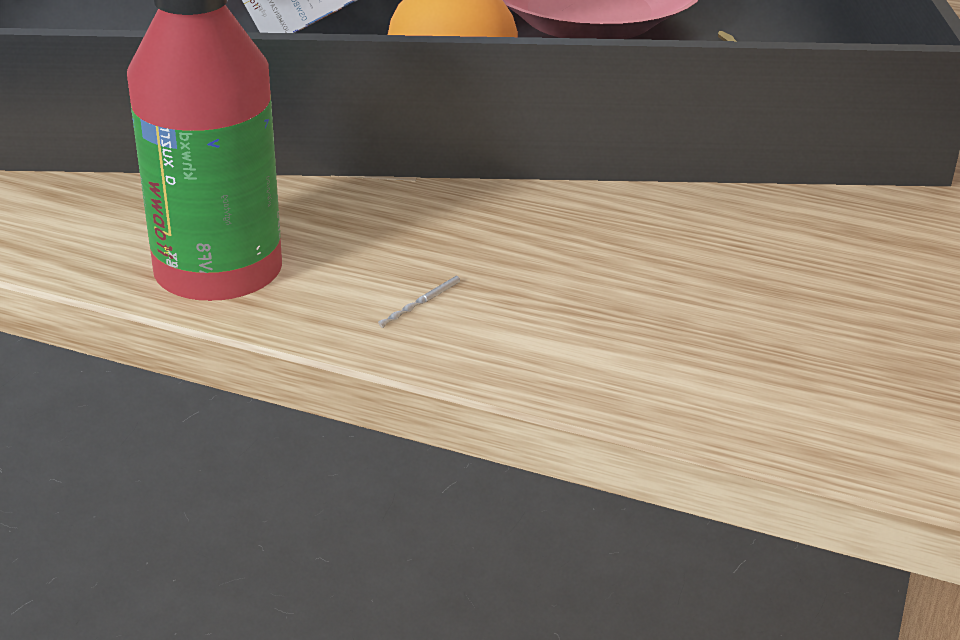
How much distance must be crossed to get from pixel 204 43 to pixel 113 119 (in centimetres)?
15.3

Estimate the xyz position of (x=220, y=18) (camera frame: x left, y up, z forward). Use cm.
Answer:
(10.7, 12.4, 58.1)

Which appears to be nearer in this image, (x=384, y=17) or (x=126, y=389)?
(x=384, y=17)

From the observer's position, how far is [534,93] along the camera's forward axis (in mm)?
703

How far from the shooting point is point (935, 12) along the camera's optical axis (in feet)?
2.422

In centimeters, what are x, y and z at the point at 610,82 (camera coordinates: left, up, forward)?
(-6.5, 11.7, 70.0)

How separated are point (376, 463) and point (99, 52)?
898 mm

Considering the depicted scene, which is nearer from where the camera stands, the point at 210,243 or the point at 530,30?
the point at 210,243

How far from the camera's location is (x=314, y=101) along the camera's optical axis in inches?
27.76

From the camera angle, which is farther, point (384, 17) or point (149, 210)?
point (384, 17)

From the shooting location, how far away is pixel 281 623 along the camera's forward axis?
134.5 centimetres

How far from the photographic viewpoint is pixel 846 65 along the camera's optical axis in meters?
0.695

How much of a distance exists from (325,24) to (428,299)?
311 millimetres

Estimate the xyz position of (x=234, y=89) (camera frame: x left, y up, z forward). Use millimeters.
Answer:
(101, 95, 582)

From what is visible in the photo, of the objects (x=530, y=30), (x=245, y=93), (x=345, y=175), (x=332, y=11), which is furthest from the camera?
(x=530, y=30)

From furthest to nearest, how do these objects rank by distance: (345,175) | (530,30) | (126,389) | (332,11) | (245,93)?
(126,389)
(530,30)
(332,11)
(345,175)
(245,93)

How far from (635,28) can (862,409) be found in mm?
353

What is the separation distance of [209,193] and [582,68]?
202 millimetres

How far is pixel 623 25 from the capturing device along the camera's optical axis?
839 mm

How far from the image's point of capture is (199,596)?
1.371 metres

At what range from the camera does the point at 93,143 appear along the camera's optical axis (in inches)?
28.27

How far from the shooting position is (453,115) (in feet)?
2.328

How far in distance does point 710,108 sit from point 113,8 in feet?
1.329
